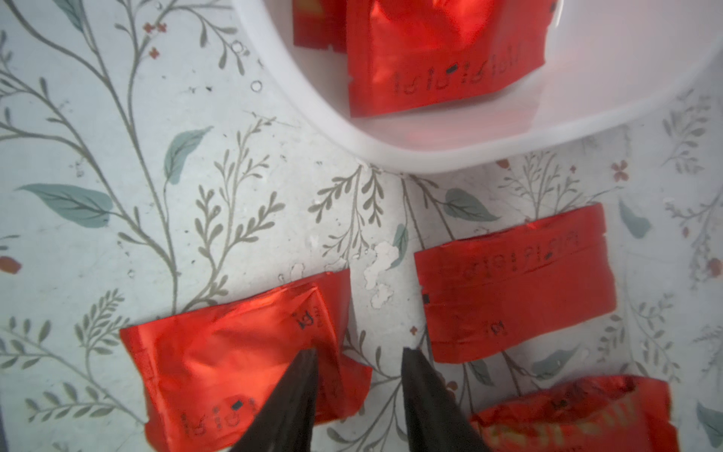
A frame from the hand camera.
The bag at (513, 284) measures 0.050 m across.
